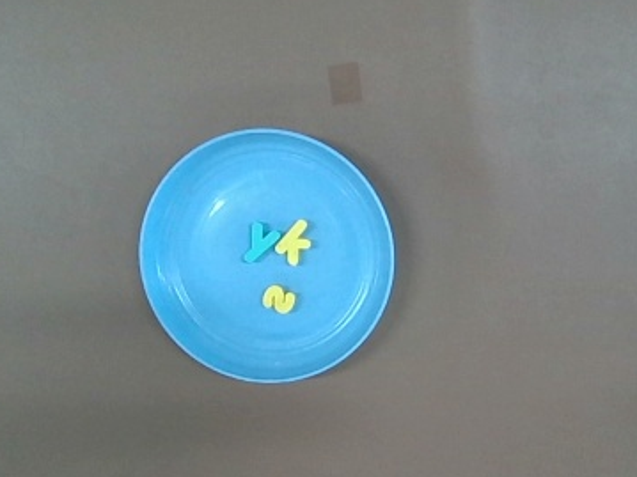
Along the viewing direction, how far away is the spot at (208, 261) (millimetres)? A rough figure will do. Format: JSON -> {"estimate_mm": 560}
Point to a blue plate. Format: JSON -> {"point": [336, 309]}
